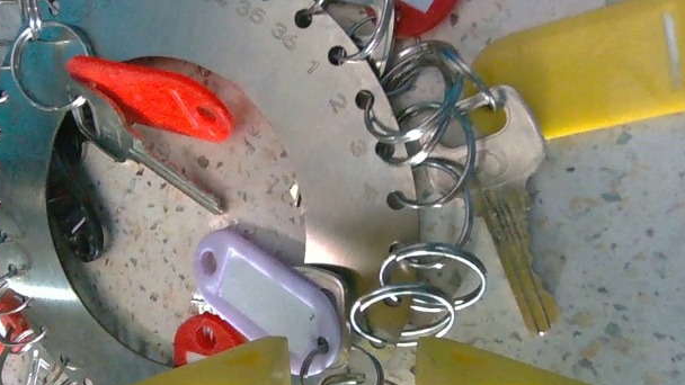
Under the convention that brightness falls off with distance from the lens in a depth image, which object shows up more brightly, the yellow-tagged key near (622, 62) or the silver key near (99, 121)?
the yellow-tagged key
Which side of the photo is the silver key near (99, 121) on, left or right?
left
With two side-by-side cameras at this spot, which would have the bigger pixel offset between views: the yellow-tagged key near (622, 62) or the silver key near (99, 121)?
the yellow-tagged key
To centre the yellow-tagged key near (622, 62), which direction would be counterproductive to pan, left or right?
left
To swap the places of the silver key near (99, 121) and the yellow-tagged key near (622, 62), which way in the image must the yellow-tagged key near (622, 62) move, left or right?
left
